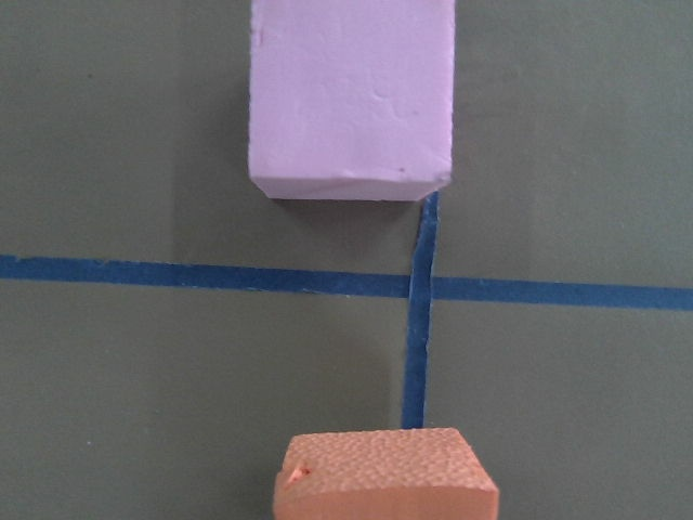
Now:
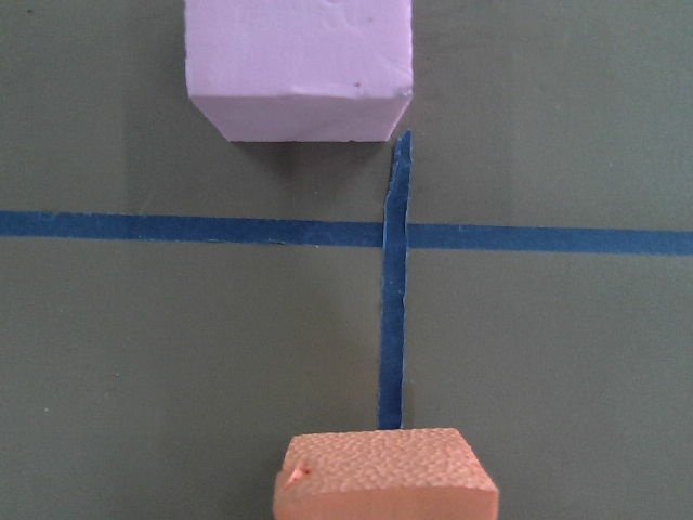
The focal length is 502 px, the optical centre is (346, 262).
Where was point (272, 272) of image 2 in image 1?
[306, 319]
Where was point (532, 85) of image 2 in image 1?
[551, 151]
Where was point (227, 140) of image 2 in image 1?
[269, 197]
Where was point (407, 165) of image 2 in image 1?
[434, 223]
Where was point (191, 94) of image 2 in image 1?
[252, 175]
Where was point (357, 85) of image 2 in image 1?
[401, 170]
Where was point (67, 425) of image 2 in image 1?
[111, 458]
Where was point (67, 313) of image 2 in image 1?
[115, 354]
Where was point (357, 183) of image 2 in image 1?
[387, 239]
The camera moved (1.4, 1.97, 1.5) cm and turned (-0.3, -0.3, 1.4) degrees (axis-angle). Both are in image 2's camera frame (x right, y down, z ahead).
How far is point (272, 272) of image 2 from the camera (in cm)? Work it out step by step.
Match in image 1: (306, 319)
Lens distortion: small
With the camera's turn undone = (306, 319) rotated by (0.3, 0.3, -1.4) degrees = (310, 317)
Shift in y = 317 - 272 = 45 px
Pixels from centre = 317 - 262 = 55 px
Depth = (focal length * move down - pixels from centre * move ahead) / shift = (502 * 1.97 - 55 * 1.5) / 45 = (988.94 - 82.5) / 45 = 906.44 / 45 = 20.1 cm
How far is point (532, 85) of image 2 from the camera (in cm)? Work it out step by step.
Match in image 1: (551, 151)
Lens distortion: small
With the camera's turn undone = (551, 151) rotated by (0.3, 0.3, -1.4) degrees = (552, 143)
Shift in y = 143 - 85 = 58 px
Pixels from centre = 143 - 262 = -119 px
Depth = (focal length * move down - pixels from centre * move ahead) / shift = (502 * 1.97 - (-119) * 1.5) / 58 = (988.94 - (-178.5)) / 58 = 1167.44 / 58 = 20.1 cm
